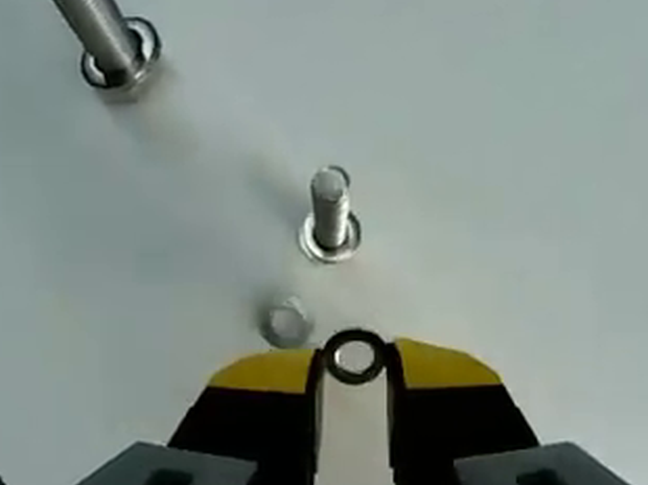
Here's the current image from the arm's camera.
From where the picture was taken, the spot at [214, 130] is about 16.6 cm away.
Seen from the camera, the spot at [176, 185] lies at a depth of 16.2 cm.
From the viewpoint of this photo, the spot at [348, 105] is 16.8 cm away.
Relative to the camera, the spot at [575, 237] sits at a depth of 15.7 cm.
